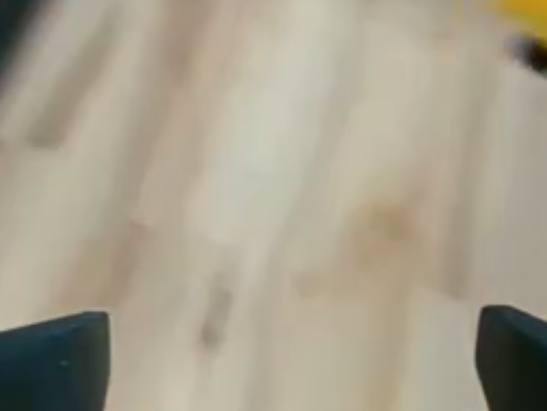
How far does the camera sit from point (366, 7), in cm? It's roughly 39.0cm from the lens.
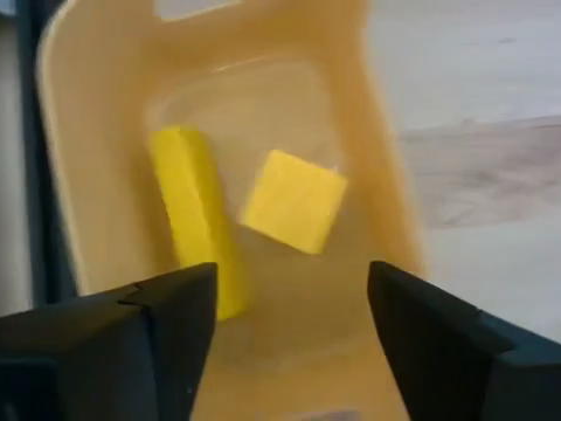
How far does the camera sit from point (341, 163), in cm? It's roughly 16.6cm from the lens.
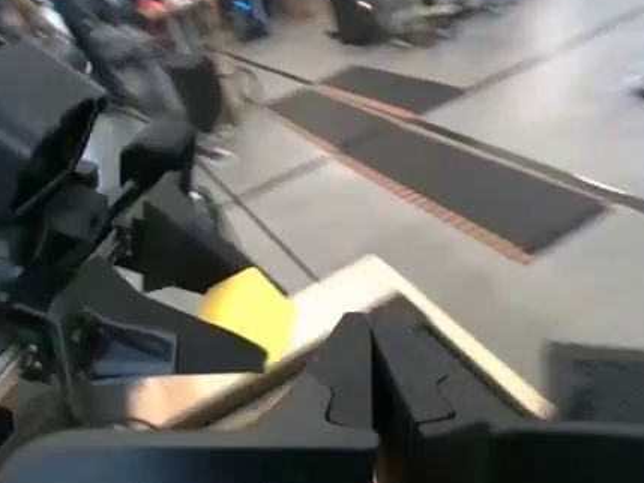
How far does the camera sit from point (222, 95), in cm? It's roughly 348.3cm from the lens.
